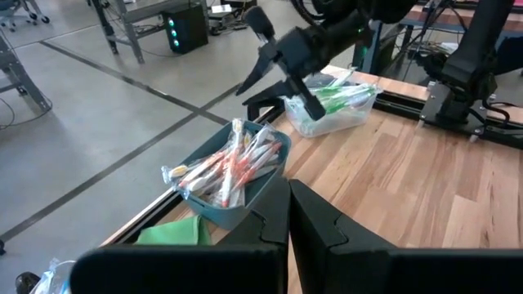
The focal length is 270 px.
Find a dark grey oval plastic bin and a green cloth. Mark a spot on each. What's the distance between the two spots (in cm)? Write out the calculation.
Dark grey oval plastic bin: at (225, 216), depth ~ 41.8 cm
Green cloth: at (185, 232), depth ~ 43.7 cm
Gap in the image plane ~ 7.6 cm
Depth gap = 43.7 - 41.8 = 1.9 cm
Total distance = sqrt(gap in the image plane**2 + depth gap**2) = sqrt(7.6**2 + 1.9**2) = 7.8 cm
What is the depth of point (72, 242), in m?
1.434
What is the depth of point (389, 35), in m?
1.997
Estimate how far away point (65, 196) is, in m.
1.708
